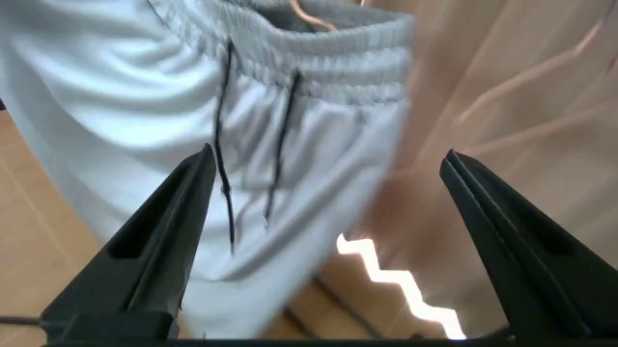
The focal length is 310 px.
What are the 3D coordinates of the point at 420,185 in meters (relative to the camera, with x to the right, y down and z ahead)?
(0.312, 0.032, 0.862)

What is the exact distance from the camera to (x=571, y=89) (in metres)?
0.52

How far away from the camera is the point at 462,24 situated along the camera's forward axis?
21.86 inches

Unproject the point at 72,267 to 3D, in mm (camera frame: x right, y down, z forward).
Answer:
(-813, 326, 1074)

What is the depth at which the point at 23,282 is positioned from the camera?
40.32 inches

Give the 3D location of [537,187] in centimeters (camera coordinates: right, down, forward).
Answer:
(49.4, 2.9, 66.5)

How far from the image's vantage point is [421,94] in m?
0.69

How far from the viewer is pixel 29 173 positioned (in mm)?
1285

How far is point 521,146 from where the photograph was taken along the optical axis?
0.63 metres

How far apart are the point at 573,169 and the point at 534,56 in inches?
9.48

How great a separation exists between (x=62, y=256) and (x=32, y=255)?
0.10 metres

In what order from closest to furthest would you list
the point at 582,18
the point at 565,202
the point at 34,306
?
1. the point at 582,18
2. the point at 565,202
3. the point at 34,306

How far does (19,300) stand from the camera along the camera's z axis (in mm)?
991

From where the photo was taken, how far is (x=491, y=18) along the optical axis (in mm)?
523

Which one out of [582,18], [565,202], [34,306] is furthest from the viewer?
[34,306]

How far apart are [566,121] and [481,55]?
0.631ft

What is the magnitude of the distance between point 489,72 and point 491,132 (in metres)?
0.13

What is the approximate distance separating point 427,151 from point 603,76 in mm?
351

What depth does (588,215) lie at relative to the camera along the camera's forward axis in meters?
0.63

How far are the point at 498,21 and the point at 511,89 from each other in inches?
4.99

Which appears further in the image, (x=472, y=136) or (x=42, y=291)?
(x=42, y=291)

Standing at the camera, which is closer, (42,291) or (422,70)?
(422,70)

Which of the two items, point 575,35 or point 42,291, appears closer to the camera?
point 575,35
